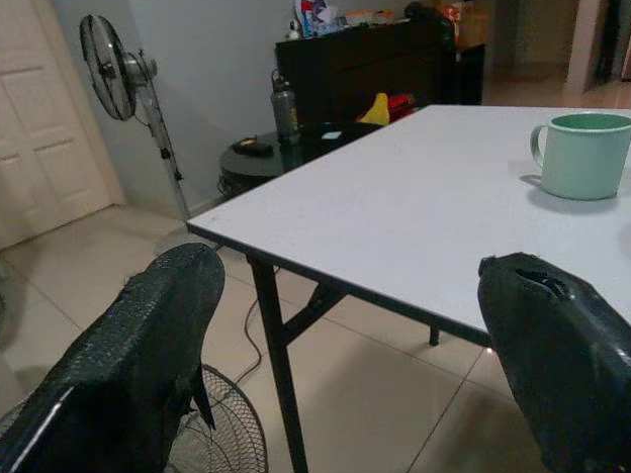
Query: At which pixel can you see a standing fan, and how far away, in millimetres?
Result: [116, 78], 1462 millimeters
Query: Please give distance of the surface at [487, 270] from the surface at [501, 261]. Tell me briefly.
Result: Around 4 millimeters, point to point.
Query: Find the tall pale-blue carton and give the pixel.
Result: I don't see any tall pale-blue carton in this image.
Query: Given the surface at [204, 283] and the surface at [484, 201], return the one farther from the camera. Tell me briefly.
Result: The surface at [484, 201] is more distant.
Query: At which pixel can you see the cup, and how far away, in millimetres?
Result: [581, 156], 422 millimeters
